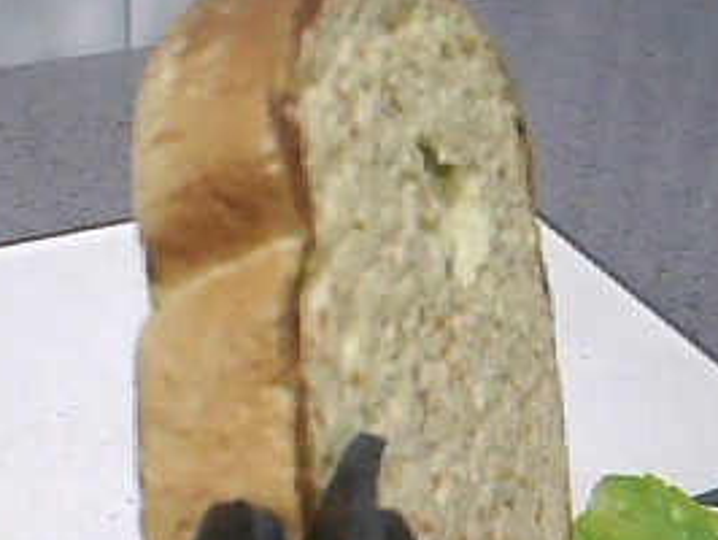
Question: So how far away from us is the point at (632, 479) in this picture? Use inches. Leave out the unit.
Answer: 15.1

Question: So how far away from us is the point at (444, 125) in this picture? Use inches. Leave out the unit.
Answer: 6.6

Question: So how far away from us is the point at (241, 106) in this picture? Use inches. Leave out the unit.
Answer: 5.2

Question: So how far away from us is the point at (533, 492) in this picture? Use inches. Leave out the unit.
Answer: 7.5

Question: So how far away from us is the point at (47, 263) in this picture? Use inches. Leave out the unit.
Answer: 21.2

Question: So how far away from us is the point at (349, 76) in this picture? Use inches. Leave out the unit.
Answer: 5.7

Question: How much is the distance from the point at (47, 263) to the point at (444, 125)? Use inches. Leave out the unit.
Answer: 15.6

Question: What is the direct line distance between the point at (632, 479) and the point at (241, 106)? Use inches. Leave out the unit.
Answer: 10.9

